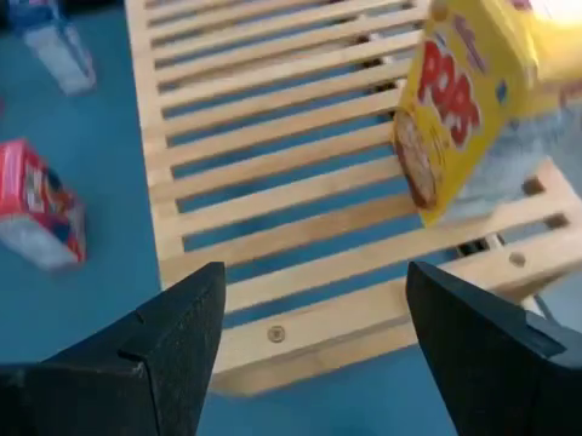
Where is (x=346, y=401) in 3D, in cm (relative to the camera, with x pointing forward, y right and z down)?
(34.9, 4.9, 16.3)

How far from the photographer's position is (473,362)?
3.15 inches

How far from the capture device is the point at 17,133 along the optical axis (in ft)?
1.69

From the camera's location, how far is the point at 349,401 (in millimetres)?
349

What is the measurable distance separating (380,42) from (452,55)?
16.7cm

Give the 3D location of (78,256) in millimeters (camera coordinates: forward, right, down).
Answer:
(409, -223, 40)

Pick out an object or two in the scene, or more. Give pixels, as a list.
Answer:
- yellow cereal box [485,110]

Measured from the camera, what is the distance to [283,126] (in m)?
0.28

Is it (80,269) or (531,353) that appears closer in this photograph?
(531,353)

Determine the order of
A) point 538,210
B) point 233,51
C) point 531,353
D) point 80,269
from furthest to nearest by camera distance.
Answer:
point 80,269, point 233,51, point 538,210, point 531,353

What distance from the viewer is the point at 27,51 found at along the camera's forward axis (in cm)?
59.4

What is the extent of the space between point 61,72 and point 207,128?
12.81 inches

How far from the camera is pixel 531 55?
132mm

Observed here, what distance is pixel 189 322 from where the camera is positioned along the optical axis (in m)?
0.07

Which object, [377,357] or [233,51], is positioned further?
[377,357]

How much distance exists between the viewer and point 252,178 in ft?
0.86

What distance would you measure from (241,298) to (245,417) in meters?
0.18

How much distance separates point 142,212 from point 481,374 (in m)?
0.43
